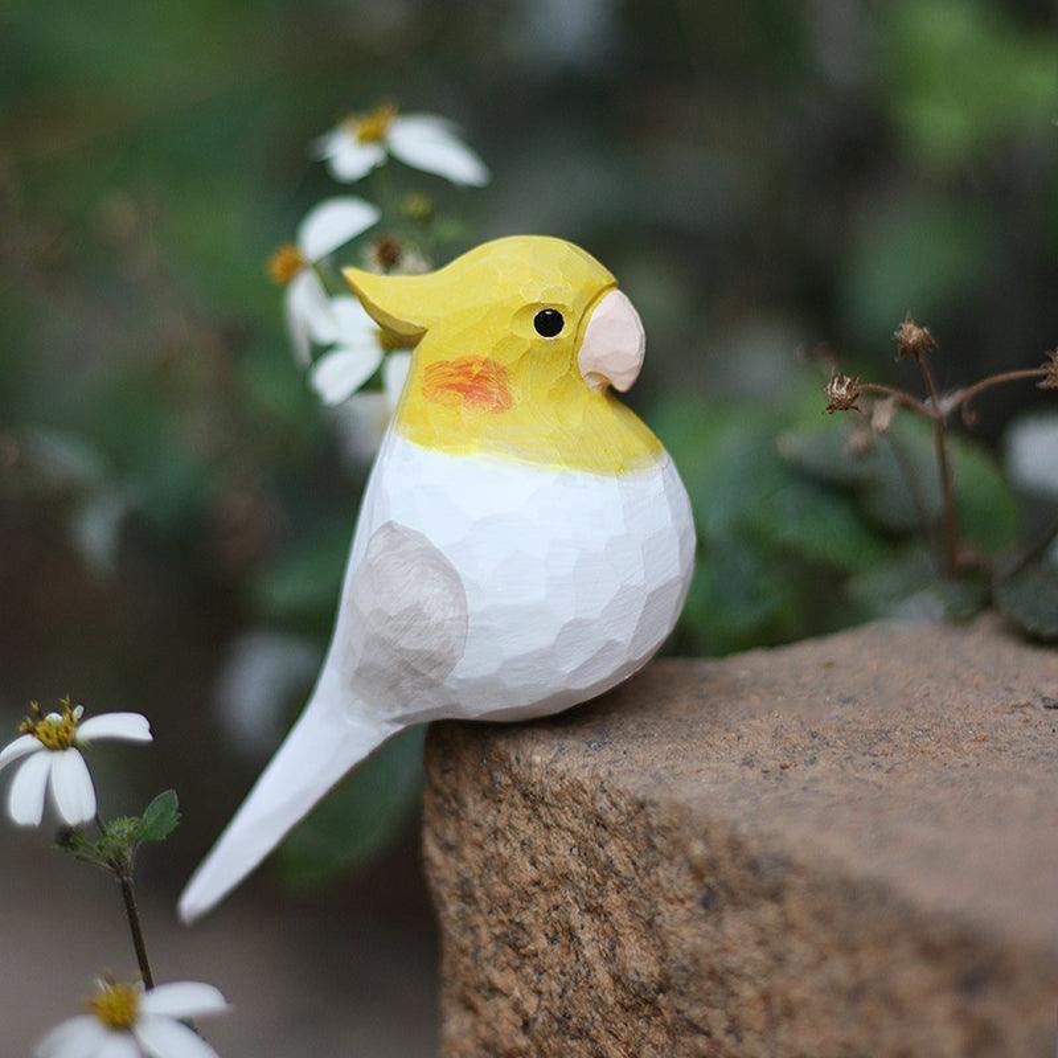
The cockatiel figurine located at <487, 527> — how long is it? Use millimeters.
Probably 103 mm.
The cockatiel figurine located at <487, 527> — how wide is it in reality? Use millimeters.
Around 45 mm across.
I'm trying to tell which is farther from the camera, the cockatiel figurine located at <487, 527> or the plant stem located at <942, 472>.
The plant stem, by depth.
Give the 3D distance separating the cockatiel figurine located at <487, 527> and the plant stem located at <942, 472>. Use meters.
About 0.08 m, straight-line.
